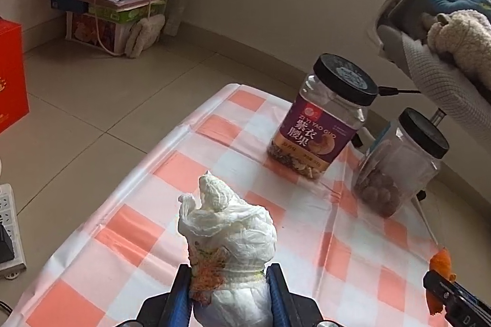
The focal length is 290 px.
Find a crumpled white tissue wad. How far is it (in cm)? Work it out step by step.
Pixel: (231, 267)
Opposite edges: (190, 262), (269, 262)
Span in pixels = 269 − 190 = 79 px
Physical span ≈ 3.1 cm
Distance from the camera = focal length × physical span ÷ span in pixels = 290 × 3.1 ÷ 79 = 11.4 cm
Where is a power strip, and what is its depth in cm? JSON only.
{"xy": [5, 229], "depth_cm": 41.4}
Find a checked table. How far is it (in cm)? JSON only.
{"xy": [150, 182], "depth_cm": 34.3}
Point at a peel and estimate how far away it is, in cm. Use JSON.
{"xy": [439, 267], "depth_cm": 21.9}
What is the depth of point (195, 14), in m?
1.114
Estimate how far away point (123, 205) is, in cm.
31.3
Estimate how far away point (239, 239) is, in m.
0.106
